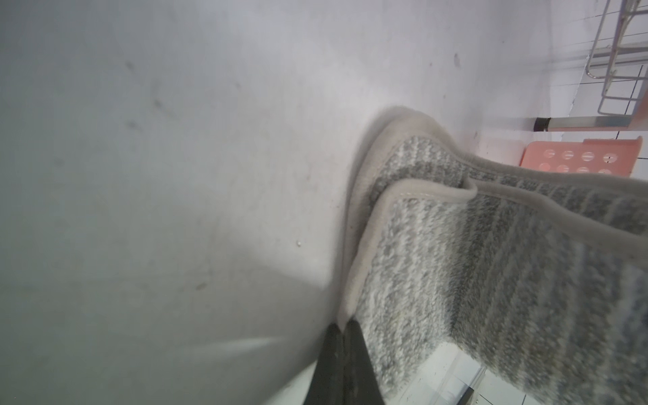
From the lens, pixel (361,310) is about 9.2 cm away.
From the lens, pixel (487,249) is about 13.2 cm away.
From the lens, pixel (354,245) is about 8.8 cm away.
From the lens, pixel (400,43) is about 7.7 cm away.
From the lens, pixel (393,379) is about 12.2 cm away.
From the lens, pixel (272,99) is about 5.3 cm away.
